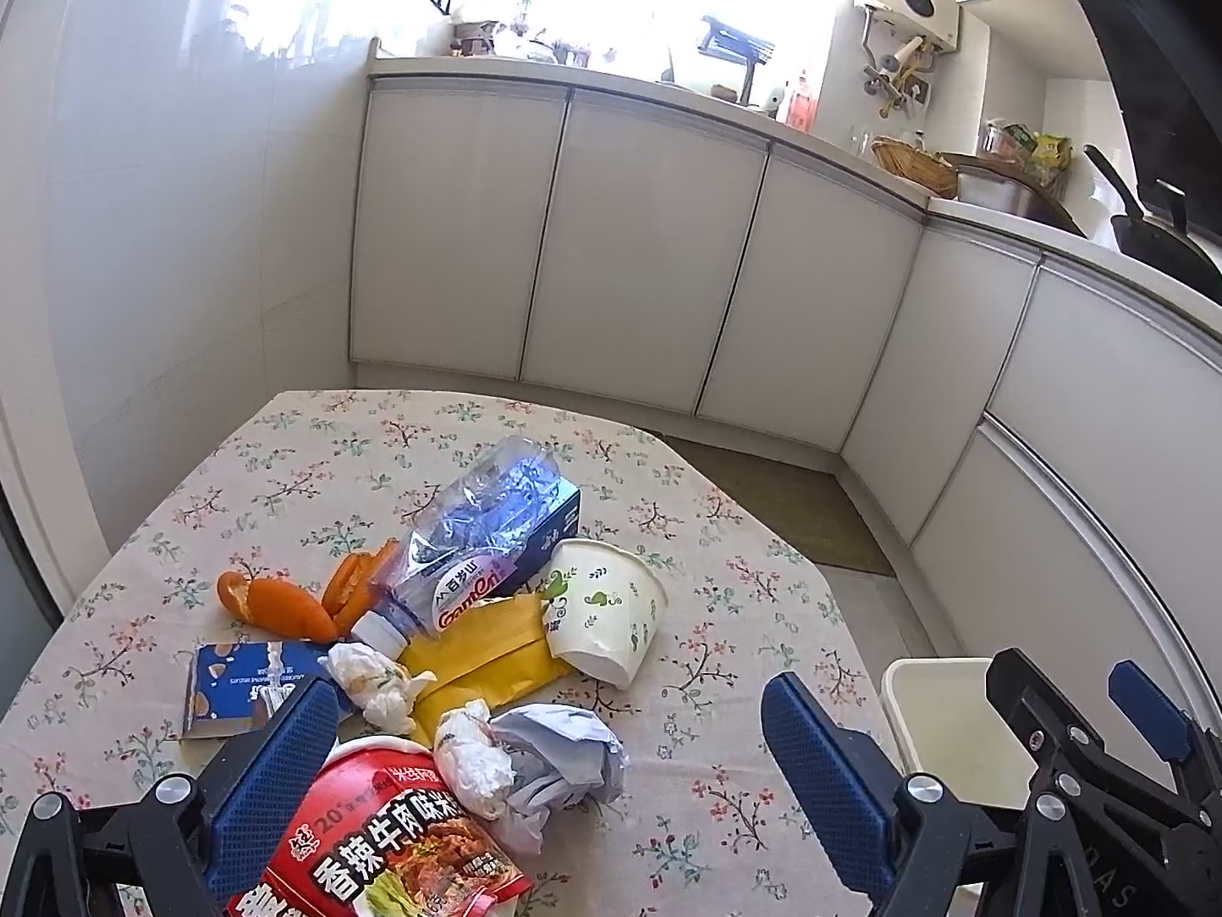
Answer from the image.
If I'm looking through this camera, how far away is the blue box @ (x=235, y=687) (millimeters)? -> Depth: 242 mm.
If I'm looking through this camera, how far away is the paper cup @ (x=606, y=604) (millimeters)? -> Depth: 311 mm.
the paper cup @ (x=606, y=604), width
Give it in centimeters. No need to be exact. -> That'd be about 8 cm.
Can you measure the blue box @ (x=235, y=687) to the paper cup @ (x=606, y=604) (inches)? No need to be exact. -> 9 in or so.
